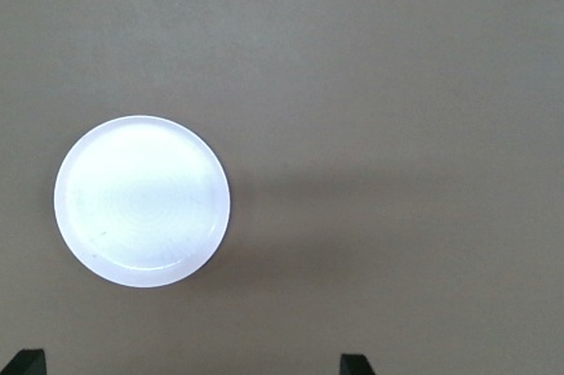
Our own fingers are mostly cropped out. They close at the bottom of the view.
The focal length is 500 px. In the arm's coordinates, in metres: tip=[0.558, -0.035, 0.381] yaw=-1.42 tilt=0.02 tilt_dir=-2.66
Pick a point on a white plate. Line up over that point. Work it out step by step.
White plate: at (142, 191)
Spot straight below the gripper: (214, 193)
Error right in the picture ≈ -0.077 m
Error up in the picture ≈ 0.003 m
Picture right, in the arm's axes = (cos(yaw), sin(yaw)) = (cos(-1.42), sin(-1.42)) = (0.150, -0.989)
Picture up, in the arm's axes = (-sin(yaw), cos(yaw)) = (0.989, 0.150)
Move = error right · picture right + error up · picture up = -0.077 · (0.150, -0.989) + 0.003 · (0.989, 0.150) = (-0.009, 0.077) m
New position = tip + move = (0.558, -0.035) + (-0.009, 0.077) = (0.549, 0.042) m
Length of the move = √((-0.009)² + 0.077²) = 0.078 m
Lined up before the move (within 0.02 m)? 0.078 ≥ 0.02, so no
